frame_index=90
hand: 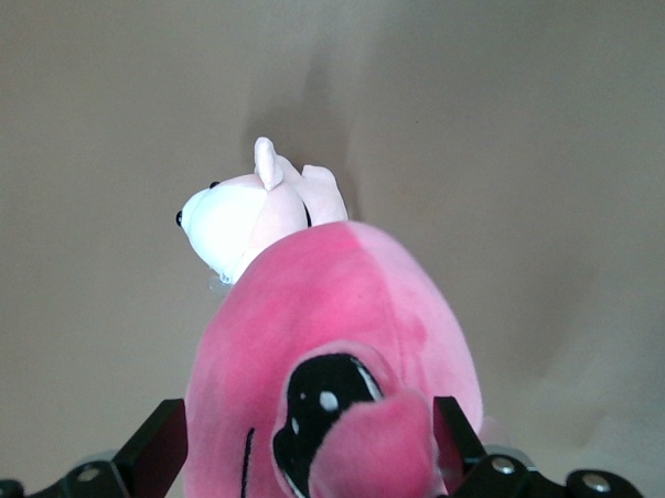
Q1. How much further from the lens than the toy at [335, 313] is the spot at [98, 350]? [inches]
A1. 17.2 inches

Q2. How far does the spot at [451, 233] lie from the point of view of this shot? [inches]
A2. 20.6 inches

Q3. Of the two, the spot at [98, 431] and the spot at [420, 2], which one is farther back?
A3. the spot at [98, 431]

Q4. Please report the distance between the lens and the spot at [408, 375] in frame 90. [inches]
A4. 6.0 inches

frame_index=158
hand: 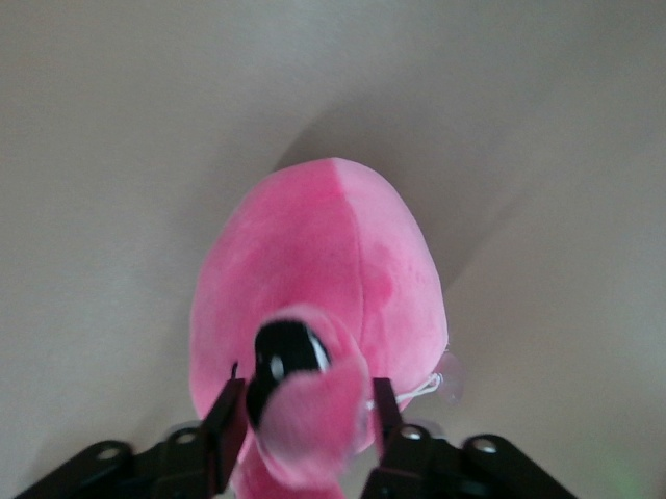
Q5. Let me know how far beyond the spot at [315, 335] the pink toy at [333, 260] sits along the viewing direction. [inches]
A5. 1.1 inches

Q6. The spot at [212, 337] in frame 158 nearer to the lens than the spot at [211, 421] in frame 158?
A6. nope

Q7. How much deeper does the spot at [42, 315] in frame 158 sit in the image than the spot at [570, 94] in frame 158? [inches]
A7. 2.0 inches

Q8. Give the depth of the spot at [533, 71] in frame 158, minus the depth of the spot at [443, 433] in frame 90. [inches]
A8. 5.0 inches

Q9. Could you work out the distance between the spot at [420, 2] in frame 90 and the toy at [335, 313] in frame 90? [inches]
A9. 15.7 inches

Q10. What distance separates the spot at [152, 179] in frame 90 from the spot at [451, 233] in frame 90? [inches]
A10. 14.5 inches

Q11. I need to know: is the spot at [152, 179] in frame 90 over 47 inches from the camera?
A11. nope

